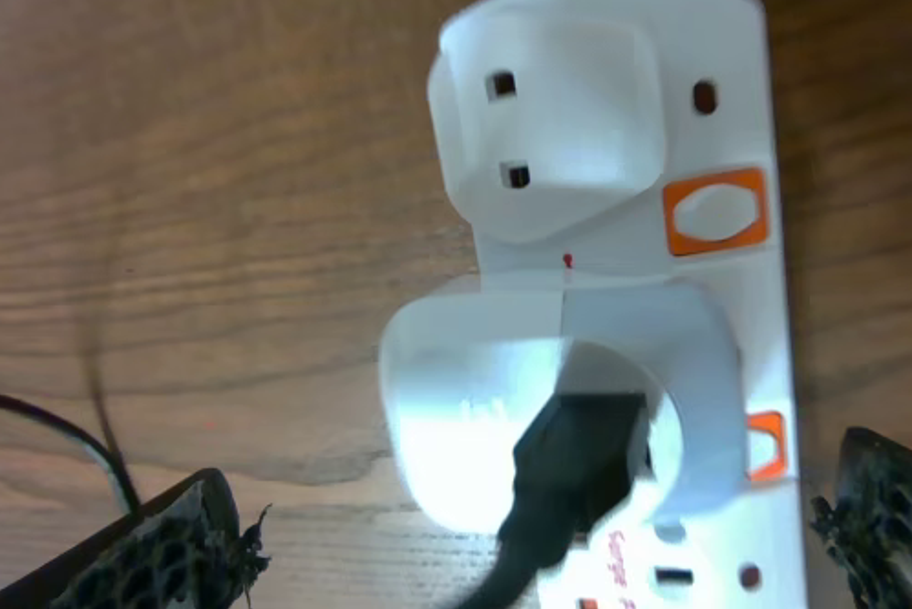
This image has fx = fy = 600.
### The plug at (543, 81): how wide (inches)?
1.9 inches

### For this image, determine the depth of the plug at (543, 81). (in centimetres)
12.3 centimetres

